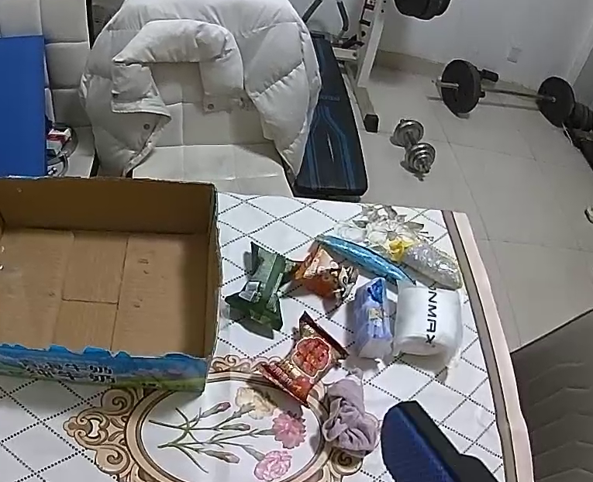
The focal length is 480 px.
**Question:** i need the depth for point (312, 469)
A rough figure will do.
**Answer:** 539 mm

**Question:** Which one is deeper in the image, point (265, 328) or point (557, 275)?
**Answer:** point (557, 275)

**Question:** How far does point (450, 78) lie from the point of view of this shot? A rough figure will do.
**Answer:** 2379 mm

